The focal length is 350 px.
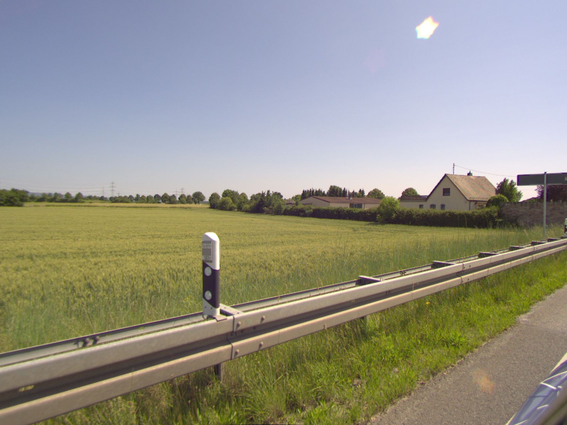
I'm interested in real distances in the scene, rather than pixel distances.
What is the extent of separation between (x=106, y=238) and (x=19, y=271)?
13017 millimetres

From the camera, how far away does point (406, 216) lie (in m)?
50.2

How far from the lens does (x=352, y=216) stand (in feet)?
197

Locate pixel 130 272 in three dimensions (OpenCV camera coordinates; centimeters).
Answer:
(-411, 155, 930)

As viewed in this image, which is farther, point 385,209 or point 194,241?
point 385,209

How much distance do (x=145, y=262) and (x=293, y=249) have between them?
21.5ft

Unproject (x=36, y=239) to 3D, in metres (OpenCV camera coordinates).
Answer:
(-14.98, 1.56, 20.70)

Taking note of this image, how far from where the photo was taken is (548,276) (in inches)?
318

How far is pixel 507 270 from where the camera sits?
276 inches

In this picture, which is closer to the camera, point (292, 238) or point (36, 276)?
point (36, 276)

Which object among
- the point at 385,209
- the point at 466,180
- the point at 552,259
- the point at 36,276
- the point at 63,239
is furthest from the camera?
the point at 466,180

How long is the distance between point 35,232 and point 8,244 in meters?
8.50

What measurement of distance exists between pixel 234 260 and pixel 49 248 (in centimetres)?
1074

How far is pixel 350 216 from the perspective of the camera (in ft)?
199

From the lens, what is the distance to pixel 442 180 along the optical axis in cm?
6255

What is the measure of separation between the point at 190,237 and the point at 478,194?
2088 inches

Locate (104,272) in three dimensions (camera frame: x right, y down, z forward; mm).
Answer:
(-4785, 1534, 9219)

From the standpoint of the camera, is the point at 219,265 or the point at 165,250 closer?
the point at 219,265

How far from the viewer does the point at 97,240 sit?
20502 millimetres

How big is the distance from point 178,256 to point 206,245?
6.56m

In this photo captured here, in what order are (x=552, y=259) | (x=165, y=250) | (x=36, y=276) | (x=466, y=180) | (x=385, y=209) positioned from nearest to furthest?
(x=36, y=276)
(x=552, y=259)
(x=165, y=250)
(x=385, y=209)
(x=466, y=180)

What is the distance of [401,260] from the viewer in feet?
25.8

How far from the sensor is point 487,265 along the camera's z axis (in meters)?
5.96
